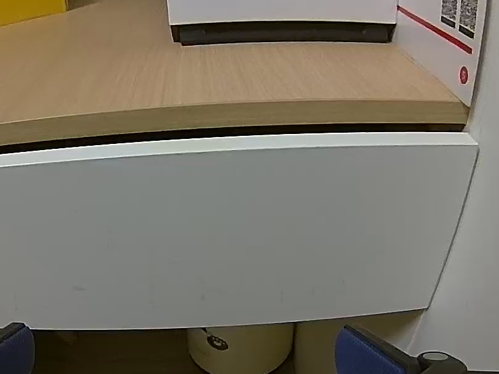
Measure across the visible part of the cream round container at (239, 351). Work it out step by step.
Actual size ≈ 22.2 cm
Edge pixels: (191, 356), (291, 351)
Apparent size = √((291 - 191)² + (356 - 351)²) = 100 px
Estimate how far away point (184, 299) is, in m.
0.375
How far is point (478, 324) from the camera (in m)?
0.265
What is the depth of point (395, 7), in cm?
35.6
